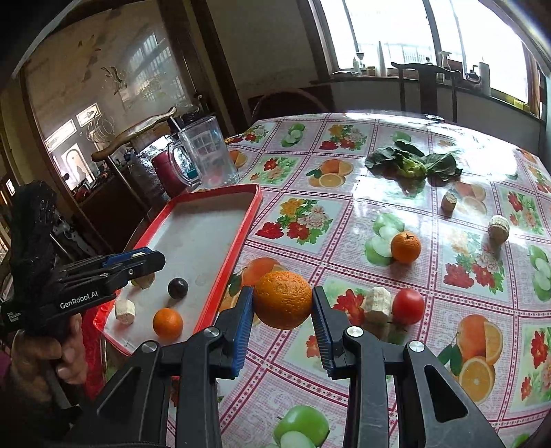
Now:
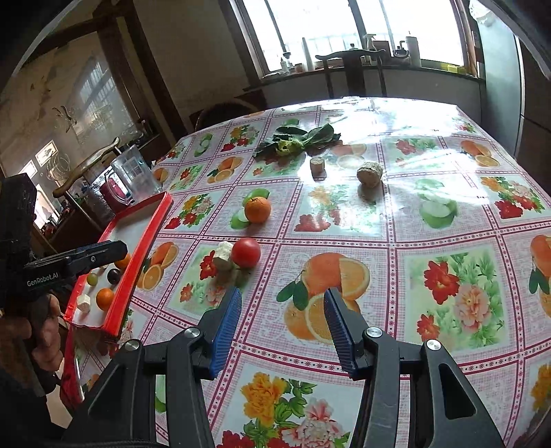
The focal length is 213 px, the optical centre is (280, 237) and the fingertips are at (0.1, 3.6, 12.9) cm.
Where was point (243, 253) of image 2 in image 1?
[407, 308]
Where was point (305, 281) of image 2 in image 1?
[460, 344]
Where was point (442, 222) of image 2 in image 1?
[544, 295]
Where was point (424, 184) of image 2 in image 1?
[534, 251]
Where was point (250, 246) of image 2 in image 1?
[415, 300]
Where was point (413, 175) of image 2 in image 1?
[525, 238]
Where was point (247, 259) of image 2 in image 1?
[412, 315]
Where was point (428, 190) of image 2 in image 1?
[538, 258]
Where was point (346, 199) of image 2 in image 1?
[481, 253]
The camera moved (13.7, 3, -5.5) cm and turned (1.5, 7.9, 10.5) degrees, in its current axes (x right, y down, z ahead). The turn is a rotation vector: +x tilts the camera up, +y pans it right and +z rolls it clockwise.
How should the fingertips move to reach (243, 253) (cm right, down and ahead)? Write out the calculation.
Match in image 1: (407, 308)
Lens distortion: too large to triangulate
Estimated depth ≈ 21.4 cm
Right of the camera = (x - centre x) * depth / focal length = (243 - 280) * 21.4 / 213 = -3.7 cm
Down from the camera = (y - centre y) * depth / focal length = (253 - 237) * 21.4 / 213 = 1.6 cm
From the fingertips = (right, down, depth) - fingertips = (-3.7, 1.6, 21.4) - (0.1, 3.6, 12.9) = (-3.8, -2.0, 8.5) cm
Between the fingers? no
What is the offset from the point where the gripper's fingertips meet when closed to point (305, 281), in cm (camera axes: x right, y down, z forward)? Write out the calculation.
Match in image 1: (460, 344)
Lens distortion: too large to triangulate
Estimated depth ≈ 19.7 cm
Right of the camera = (x - centre x) * depth / focal length = (305 - 280) * 19.7 / 213 = 2.3 cm
Down from the camera = (y - centre y) * depth / focal length = (281 - 237) * 19.7 / 213 = 4.1 cm
From the fingertips = (right, down, depth) - fingertips = (2.3, 4.1, 19.7) - (0.1, 3.6, 12.9) = (2.2, 0.5, 6.8) cm
Between the fingers? no
